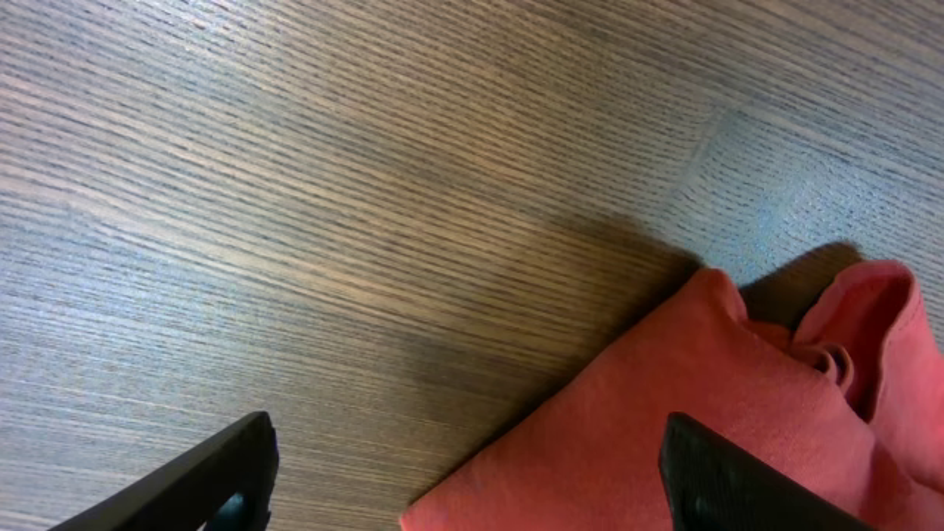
**What lateral correction lines the TCP up with the red cloth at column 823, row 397?
A) left 0.10 m B) right 0.10 m**
B

